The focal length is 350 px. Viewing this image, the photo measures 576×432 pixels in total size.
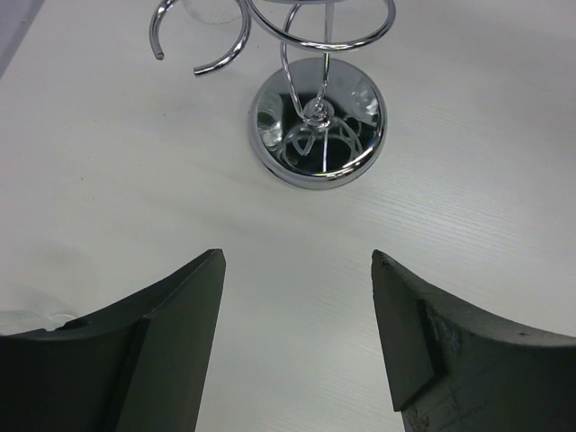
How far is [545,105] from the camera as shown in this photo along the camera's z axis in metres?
0.37

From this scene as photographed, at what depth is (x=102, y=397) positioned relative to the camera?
0.06m

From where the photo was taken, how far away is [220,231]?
0.37 meters

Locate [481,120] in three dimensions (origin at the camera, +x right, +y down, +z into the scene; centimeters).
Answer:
(20.2, -10.3, 37.4)

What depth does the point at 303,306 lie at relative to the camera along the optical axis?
34.8 cm

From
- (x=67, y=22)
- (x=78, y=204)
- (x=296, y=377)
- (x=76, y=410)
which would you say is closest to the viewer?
(x=76, y=410)

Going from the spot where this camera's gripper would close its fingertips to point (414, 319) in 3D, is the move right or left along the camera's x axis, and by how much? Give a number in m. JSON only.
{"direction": "right", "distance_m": 0.032}

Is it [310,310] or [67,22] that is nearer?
[310,310]

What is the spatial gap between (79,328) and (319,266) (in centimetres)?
29.4

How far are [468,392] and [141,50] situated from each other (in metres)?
0.48

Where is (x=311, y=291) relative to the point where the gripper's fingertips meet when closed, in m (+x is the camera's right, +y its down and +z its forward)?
(0.018, 0.055, 0.201)

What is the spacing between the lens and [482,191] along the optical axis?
35.8 cm

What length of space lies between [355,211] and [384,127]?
3.75 inches

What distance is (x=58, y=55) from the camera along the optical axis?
431 millimetres

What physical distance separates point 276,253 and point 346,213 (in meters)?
0.08

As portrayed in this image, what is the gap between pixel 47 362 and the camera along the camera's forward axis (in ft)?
0.16

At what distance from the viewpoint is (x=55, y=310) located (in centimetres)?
36.6

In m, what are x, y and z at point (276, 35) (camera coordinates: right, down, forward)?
(-0.010, -0.112, 0.216)

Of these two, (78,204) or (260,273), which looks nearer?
(260,273)

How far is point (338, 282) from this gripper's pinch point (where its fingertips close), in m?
0.21

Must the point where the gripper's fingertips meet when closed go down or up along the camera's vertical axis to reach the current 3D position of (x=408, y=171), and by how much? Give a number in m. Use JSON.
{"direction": "up", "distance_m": 0.067}

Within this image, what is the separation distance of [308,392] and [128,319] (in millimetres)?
296

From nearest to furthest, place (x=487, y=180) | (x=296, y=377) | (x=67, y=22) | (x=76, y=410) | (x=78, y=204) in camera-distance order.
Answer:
(x=76, y=410), (x=296, y=377), (x=487, y=180), (x=78, y=204), (x=67, y=22)

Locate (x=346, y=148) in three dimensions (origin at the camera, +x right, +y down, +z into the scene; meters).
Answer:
(0.055, -0.070, 0.359)

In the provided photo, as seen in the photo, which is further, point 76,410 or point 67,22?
point 67,22

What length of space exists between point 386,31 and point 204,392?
0.34m

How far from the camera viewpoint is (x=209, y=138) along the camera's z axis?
0.39m
